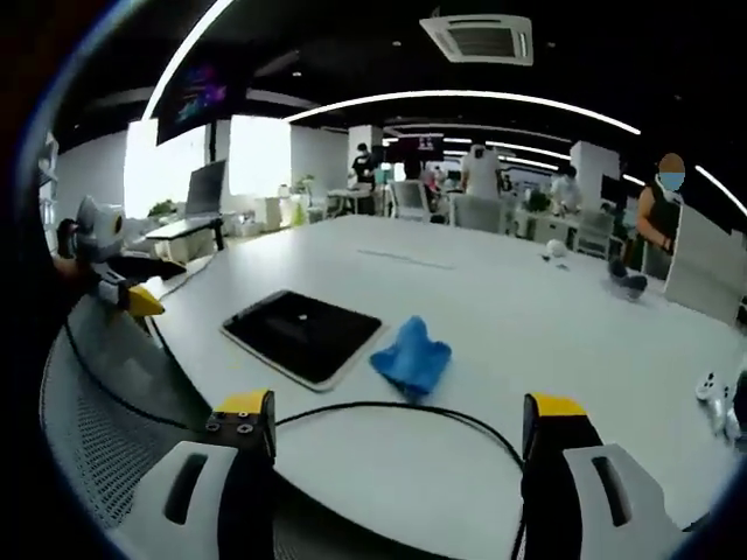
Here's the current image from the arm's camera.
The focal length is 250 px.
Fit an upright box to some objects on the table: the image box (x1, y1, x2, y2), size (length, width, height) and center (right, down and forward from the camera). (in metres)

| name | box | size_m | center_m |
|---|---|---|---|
| blue cloth | [370, 316, 452, 402] | [0.086, 0.086, 0.036] | [0.052, 0.094, 0.273] |

